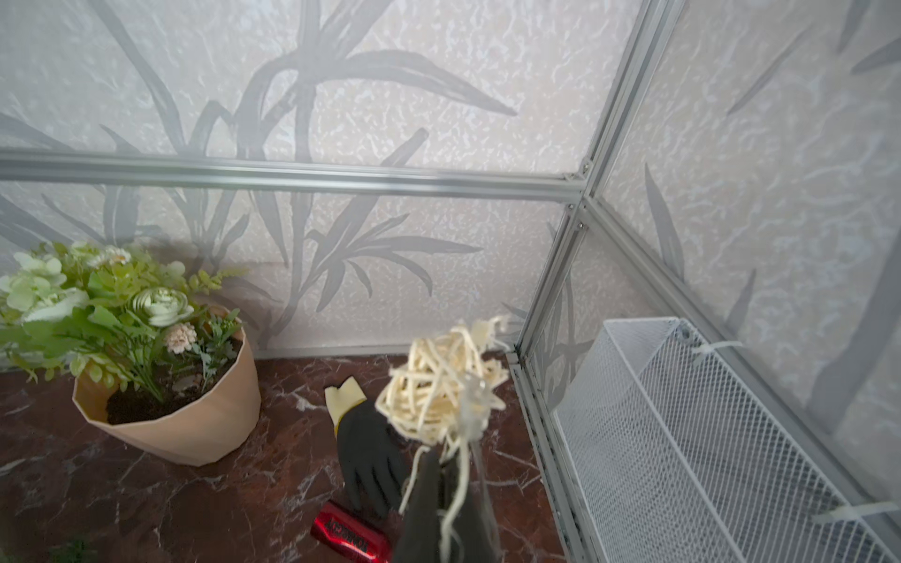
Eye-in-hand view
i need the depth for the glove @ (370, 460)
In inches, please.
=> About 20.7in
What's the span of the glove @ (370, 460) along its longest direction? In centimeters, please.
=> About 22.1cm
